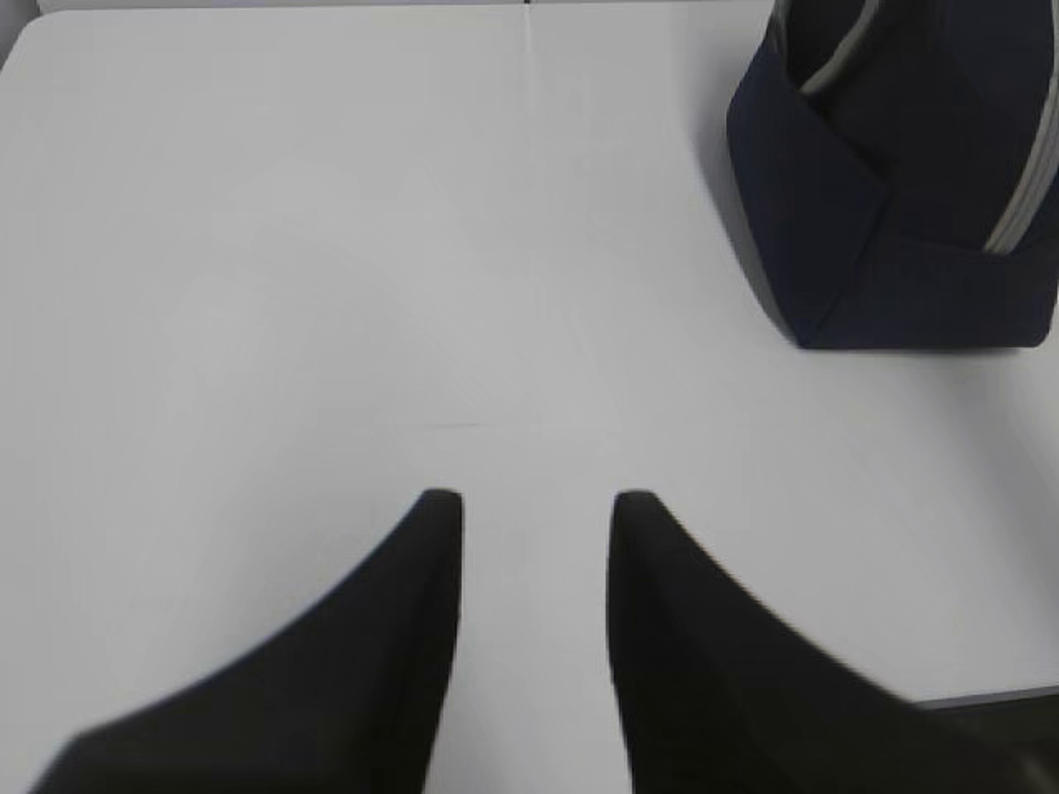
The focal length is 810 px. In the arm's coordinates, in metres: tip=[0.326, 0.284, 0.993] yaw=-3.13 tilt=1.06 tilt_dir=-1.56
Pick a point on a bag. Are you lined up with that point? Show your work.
Bag: at (896, 123)
Going straight down, the gripper lands: below the picture
Error right in the picture ~ 0.166 m
Error up in the picture ~ 0.278 m
Picture right, in the arm's axes = (cos(yaw), sin(yaw)) = (cos(-3.13), sin(-3.13)) = (-1.000, -0.012)
Picture up, in the arm's axes = (-sin(yaw), cos(yaw)) = (0.012, -1.000)
Move = error right * picture right + error up * picture up = 0.166 * (-1.000, -0.012) + 0.278 * (0.012, -1.000) = (-0.163, -0.280) m
Goal = tip + move = (0.326, 0.284) + (-0.163, -0.280) = (0.163, 0.004) m
Length of the move = sqrt((-0.163)**2 + (-0.280)**2) = 0.324 m
Lined up (within 0.02 m)? 0.324 >= 0.02, so no
